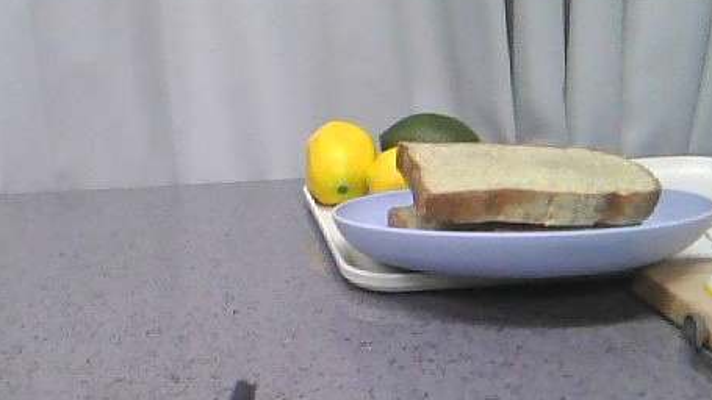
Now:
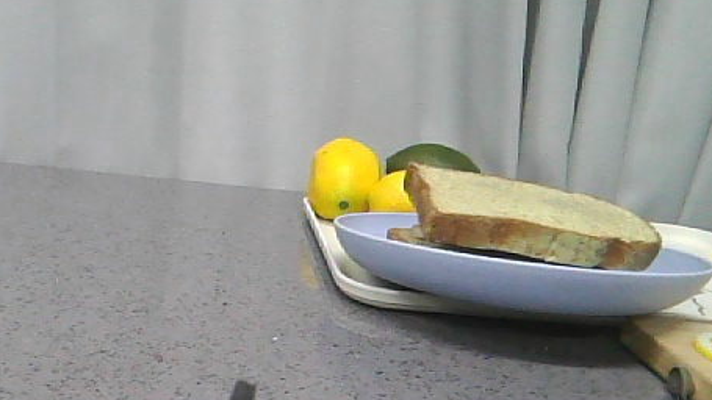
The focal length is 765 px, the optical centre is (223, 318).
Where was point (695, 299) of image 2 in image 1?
[708, 234]
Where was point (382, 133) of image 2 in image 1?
[375, 106]
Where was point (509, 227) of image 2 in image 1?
[503, 197]
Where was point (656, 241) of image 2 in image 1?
[655, 189]
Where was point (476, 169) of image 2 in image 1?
[470, 134]
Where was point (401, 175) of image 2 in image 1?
[394, 154]
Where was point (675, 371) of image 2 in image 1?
[688, 318]
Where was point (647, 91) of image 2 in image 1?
[636, 24]
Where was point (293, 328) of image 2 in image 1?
[304, 327]
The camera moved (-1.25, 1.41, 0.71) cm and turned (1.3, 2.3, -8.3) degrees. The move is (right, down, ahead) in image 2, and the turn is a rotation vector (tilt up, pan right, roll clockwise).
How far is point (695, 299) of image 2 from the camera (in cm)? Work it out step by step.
In image 1: (708, 234)
Lens distortion: small
With the camera's turn undone = (708, 234) rotated by (-1.3, -2.3, 8.3) degrees = (671, 320)
Parallax in x = 671 - 695 = -24 px
Pixels from centre = 671 - 223 = 448 px
Depth = (focal length * move right - pixels from centre * move ahead) / parallax = (765 * (-1.25) - 448 * 0.71) / (-24) = (-956.25 - 318.08) / (-24) = -1274.33 / (-24) = 53.1 cm
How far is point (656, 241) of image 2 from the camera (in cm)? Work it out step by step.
In image 1: (655, 189)
Lens distortion: small
With the camera's turn undone = (655, 189) rotated by (-1.3, -2.3, 8.3) degrees = (627, 269)
Parallax in x = 627 - 656 = -29 px
Pixels from centre = 627 - 223 = 404 px
Depth = (focal length * move right - pixels from centre * move ahead) / parallax = (765 * (-1.25) - 404 * 0.71) / (-29) = (-956.25 - 286.84) / (-29) = -1243.09 / (-29) = 42.9 cm
